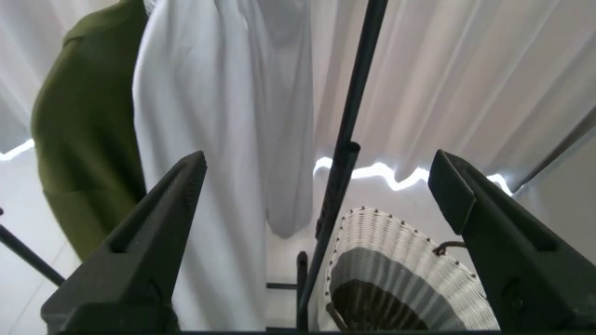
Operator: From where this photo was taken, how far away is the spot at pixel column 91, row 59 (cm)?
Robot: 28.9 cm
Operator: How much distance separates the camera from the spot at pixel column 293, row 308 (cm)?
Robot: 101.5 cm
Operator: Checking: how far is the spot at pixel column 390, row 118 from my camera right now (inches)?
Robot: 49.6 in
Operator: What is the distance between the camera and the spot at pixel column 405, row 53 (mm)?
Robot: 1040 mm
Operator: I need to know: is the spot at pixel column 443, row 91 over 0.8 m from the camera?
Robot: Yep
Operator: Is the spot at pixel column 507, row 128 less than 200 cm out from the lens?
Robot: Yep
